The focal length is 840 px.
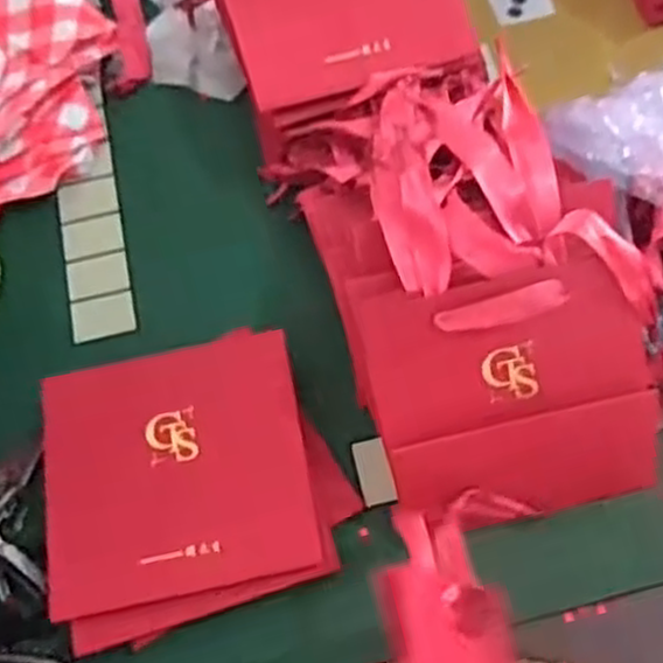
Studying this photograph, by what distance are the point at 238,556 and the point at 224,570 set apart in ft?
0.03

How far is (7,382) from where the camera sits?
0.54 m

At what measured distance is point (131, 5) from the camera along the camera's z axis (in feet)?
2.17

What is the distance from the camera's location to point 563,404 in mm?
424

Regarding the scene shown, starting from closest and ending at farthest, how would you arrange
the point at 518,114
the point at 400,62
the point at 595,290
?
the point at 595,290 < the point at 518,114 < the point at 400,62

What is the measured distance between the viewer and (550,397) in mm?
423

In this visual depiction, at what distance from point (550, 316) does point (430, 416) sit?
7.8 centimetres

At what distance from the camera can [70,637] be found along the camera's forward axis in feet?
1.42

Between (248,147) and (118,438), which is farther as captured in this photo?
(248,147)

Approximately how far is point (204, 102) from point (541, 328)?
1.057ft

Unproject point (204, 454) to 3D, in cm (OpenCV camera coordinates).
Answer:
(-6.8, 6.9, 47.0)

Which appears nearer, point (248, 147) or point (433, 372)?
point (433, 372)

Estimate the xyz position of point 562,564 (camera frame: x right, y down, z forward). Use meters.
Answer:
(0.135, 0.136, 0.471)

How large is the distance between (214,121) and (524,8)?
0.24 metres

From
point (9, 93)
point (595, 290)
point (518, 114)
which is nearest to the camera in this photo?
point (595, 290)

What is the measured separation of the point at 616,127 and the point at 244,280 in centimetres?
24.7

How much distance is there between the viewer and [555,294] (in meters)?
0.41

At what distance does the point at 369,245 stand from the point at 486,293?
0.07 m

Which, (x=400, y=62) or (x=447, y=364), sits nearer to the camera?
(x=447, y=364)

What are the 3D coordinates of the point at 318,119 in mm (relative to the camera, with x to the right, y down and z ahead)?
(-6, -128, 534)

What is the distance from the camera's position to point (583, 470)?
43.4 centimetres

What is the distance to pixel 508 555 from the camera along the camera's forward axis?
47.8 centimetres

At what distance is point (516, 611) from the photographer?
1.548 feet
